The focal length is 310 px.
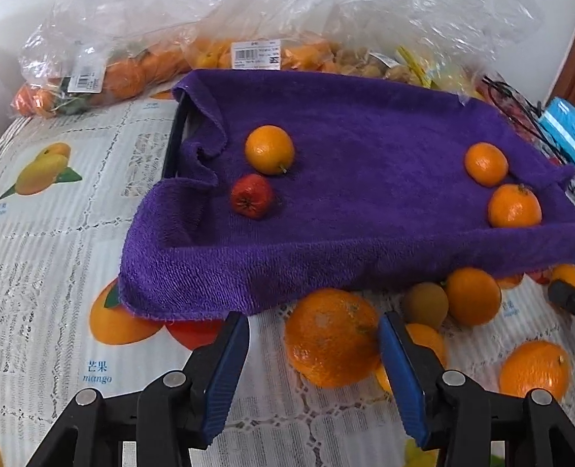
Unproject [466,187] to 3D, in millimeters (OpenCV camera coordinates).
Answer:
(151, -40, 232)

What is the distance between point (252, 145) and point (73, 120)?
0.707ft

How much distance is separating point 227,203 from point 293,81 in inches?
5.97

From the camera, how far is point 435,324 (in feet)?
0.464

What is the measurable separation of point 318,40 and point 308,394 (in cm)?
34.1

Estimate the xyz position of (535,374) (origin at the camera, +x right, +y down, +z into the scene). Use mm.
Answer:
(119, 69, 104)

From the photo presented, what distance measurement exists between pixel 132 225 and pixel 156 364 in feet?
0.217

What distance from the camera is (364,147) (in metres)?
0.249

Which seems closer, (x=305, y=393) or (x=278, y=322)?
(x=305, y=393)

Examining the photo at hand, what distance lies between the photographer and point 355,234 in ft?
0.607

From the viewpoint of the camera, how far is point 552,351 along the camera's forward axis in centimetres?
10.6

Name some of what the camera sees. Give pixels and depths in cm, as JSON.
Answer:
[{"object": "large orange", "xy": [331, 336], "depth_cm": 11.0}, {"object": "small red fruit", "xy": [251, 195], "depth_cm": 17.0}]

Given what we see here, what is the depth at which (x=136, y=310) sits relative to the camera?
0.135 metres

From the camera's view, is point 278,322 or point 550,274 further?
point 550,274

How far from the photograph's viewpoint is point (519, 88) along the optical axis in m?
0.470

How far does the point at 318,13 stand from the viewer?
266 mm

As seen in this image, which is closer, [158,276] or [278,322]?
[158,276]

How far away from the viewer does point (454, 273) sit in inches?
5.96
